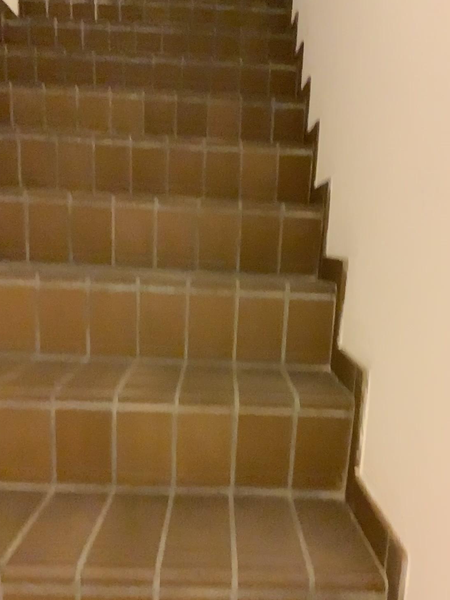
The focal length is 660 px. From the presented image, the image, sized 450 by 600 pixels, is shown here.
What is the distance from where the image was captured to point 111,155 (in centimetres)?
195

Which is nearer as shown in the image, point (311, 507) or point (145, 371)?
point (311, 507)

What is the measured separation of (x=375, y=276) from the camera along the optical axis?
110 centimetres

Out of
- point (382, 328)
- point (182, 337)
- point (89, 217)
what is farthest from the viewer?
point (89, 217)

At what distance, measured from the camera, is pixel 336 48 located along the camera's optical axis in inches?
65.1

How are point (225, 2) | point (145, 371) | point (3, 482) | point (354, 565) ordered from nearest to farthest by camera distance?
point (354, 565) → point (3, 482) → point (145, 371) → point (225, 2)

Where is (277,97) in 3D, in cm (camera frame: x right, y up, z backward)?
(18, 70, -231)

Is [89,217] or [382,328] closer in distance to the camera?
[382,328]

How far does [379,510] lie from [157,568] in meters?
0.34

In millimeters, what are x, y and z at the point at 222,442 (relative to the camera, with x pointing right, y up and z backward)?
(-5, -252, -1156)

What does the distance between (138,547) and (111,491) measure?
17 centimetres

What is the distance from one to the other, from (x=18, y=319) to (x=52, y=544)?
1.97ft

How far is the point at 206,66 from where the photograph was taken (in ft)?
7.94

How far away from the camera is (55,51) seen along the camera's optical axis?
8.17 ft

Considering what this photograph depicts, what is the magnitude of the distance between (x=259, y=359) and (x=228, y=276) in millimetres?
233

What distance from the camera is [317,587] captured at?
923 mm

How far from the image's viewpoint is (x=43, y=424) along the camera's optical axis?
1147 millimetres

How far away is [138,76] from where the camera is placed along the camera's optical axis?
2329mm

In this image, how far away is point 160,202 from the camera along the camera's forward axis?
171cm

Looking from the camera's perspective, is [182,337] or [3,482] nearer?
[3,482]

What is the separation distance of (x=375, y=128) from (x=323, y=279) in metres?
0.37

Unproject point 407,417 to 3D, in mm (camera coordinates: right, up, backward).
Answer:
(245, -159, -876)

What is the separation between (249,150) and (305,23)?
66 cm
